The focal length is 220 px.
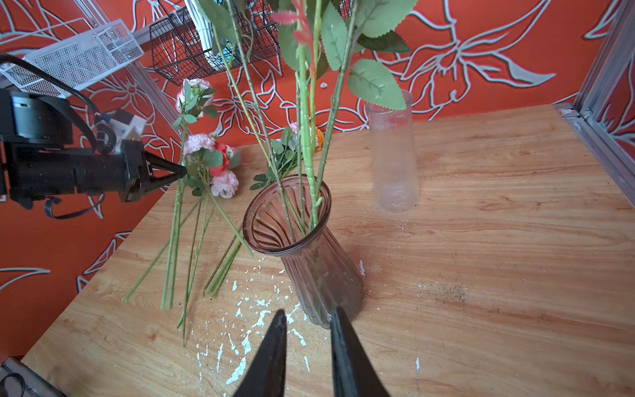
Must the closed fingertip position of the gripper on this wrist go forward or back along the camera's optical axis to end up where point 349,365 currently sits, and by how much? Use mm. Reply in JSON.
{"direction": "back", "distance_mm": 30}

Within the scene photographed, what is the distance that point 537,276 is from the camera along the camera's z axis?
30.2 centimetres

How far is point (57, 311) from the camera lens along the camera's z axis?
590mm

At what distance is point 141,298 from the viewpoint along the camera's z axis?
1.657 ft

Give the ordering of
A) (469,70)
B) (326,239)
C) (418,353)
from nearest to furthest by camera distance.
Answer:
(326,239), (418,353), (469,70)

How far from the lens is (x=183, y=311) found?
44.3cm

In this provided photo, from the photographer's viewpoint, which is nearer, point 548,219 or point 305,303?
point 305,303

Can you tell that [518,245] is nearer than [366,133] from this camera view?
Yes

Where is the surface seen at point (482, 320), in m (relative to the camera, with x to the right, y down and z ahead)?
(0.225, 0.157, 0.290)

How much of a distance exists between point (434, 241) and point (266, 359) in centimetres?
38.5

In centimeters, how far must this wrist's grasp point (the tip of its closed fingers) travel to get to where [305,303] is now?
22.4

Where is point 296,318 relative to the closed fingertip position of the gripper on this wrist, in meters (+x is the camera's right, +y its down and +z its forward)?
(-0.021, 0.145, 0.272)

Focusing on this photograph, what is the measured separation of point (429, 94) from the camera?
576 mm

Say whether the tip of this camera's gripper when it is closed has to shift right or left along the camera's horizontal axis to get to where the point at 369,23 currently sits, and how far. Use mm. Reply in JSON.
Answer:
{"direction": "right", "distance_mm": 46}

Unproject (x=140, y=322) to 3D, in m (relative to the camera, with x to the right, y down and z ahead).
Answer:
(-0.354, 0.254, 0.463)

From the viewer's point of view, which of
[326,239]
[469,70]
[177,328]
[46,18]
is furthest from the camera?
[46,18]

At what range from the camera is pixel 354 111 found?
2.188 feet

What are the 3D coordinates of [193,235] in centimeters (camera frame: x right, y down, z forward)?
(-30.9, 10.8, 59.2)

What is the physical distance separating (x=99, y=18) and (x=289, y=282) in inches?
35.60

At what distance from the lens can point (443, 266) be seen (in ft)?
1.138

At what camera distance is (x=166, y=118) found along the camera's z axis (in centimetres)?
86.4

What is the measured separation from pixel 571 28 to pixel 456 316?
0.559 metres

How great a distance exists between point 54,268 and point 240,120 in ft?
2.130

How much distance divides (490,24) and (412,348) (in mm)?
591

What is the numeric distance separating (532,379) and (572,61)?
22.68 inches

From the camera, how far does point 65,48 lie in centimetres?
51.6

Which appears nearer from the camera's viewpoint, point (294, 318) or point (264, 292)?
point (294, 318)
